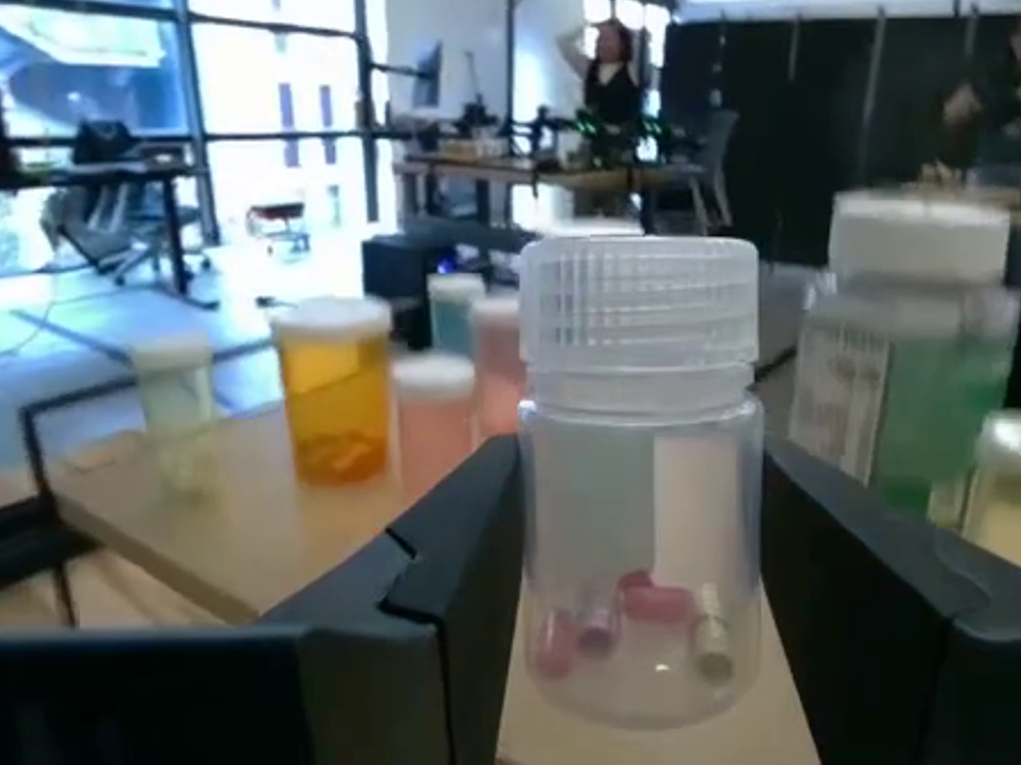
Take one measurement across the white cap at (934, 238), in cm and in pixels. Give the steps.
Actual span ~ 4.8 cm
Endpoints: (830, 233), (1005, 242)
Span in the image = sqrt((1005 - 830)**2 + (242 - 233)**2) = 175 px
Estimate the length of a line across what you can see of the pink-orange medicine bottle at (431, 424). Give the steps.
Actual span ~ 2.4 cm
Endpoints: (398, 427), (473, 422)
Span in the image = sqrt((473 - 398)**2 + (427 - 422)**2) = 75 px
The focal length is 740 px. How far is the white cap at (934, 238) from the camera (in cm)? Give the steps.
Distance from the camera = focal length * actual span / span in the image = 740 * 4.8 / 175 = 20.3 cm
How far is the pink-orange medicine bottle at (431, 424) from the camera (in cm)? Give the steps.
Distance from the camera = focal length * actual span / span in the image = 740 * 2.4 / 75 = 23.7 cm
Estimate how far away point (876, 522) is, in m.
0.08
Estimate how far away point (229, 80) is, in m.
4.35
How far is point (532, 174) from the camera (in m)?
3.35
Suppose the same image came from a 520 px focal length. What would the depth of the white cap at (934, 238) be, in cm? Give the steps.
Distance from the camera = focal length * actual span / span in the image = 520 * 4.8 / 175 = 14.3 cm
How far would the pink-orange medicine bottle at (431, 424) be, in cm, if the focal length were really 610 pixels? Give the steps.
Distance from the camera = focal length * actual span / span in the image = 610 * 2.4 / 75 = 19.5 cm
